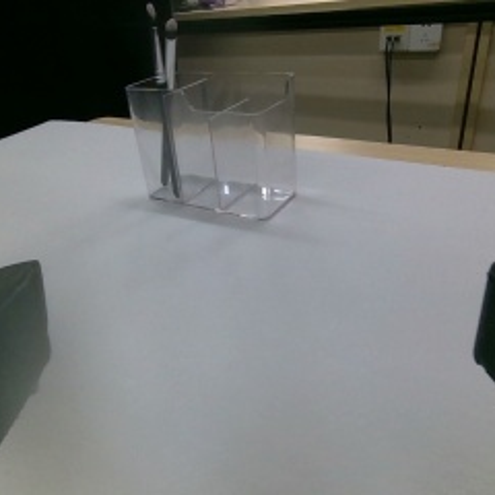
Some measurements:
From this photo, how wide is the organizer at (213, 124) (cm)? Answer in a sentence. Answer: It's about 13.2 centimetres across.
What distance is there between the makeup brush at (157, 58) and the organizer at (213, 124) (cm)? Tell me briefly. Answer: Best guess: 6.6 centimetres.
